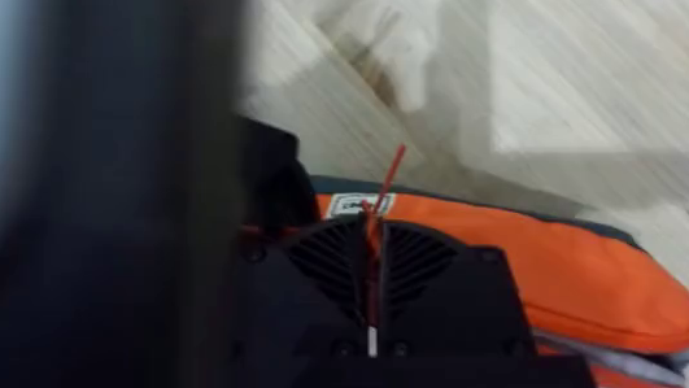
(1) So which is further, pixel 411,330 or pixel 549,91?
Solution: Probably pixel 549,91.
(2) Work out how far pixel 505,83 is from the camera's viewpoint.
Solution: Depth: 28.4 centimeters.
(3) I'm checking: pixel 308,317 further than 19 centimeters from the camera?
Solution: no
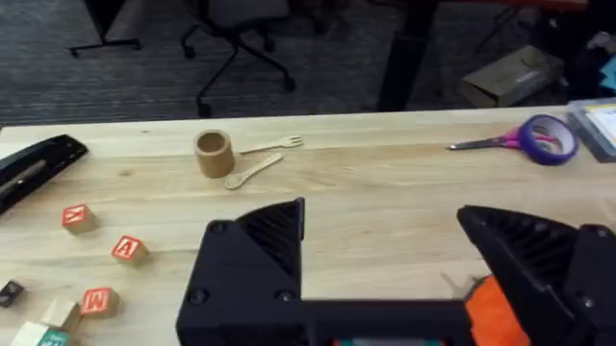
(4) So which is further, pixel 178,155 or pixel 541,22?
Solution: Probably pixel 541,22.
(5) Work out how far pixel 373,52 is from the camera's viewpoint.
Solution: Depth: 223.9 centimeters.
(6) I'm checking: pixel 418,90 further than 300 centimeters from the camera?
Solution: no
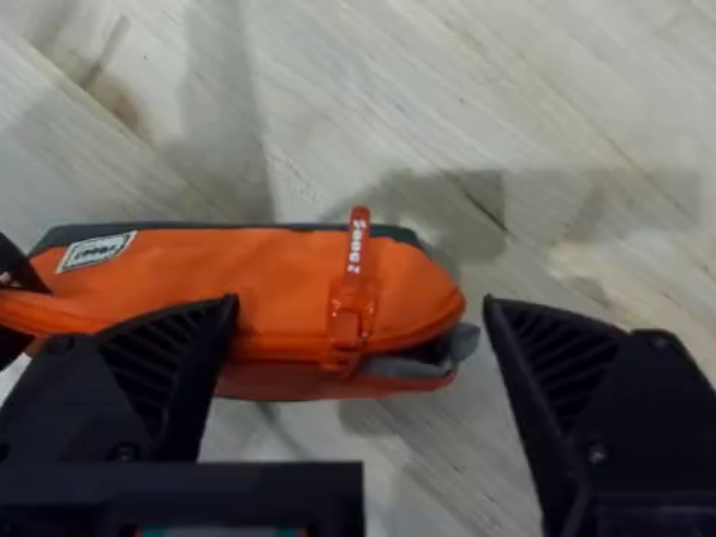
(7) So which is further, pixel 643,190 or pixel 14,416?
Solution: Probably pixel 643,190.
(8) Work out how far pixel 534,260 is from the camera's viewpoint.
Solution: Depth: 28.2 centimeters.
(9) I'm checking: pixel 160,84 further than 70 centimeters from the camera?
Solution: no
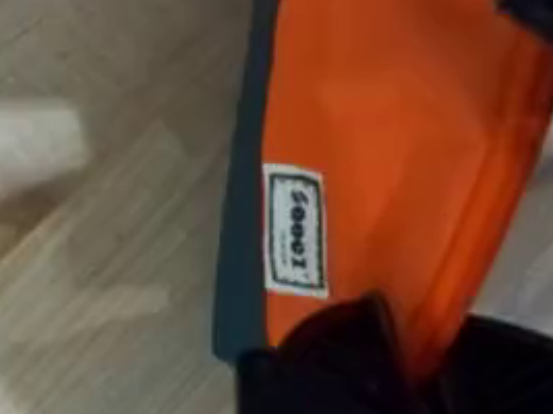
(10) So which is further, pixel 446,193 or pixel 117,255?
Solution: Probably pixel 117,255.
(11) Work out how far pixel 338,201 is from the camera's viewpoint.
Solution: Depth: 19.9 centimeters.
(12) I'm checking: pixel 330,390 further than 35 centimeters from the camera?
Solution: no
